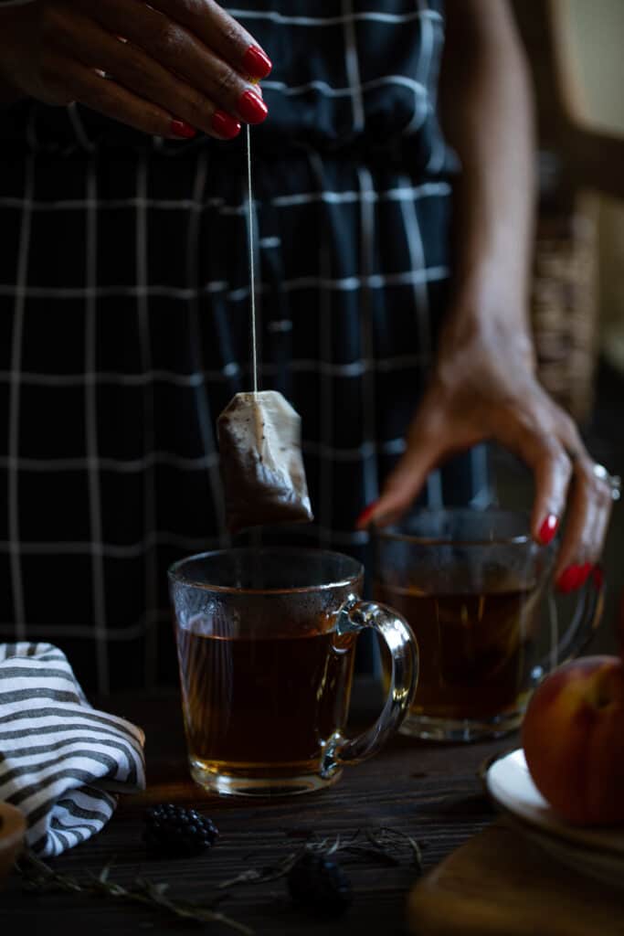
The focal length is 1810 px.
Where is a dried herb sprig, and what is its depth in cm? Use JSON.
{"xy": [329, 847], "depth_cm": 70.0}
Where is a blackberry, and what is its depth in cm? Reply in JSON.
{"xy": [178, 830], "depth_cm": 69.1}
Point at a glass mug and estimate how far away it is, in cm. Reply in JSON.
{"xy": [279, 666], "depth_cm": 74.6}
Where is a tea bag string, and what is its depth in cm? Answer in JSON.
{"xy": [251, 271], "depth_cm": 72.3}
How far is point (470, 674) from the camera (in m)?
0.831
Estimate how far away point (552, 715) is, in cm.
66.6
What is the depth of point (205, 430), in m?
0.995
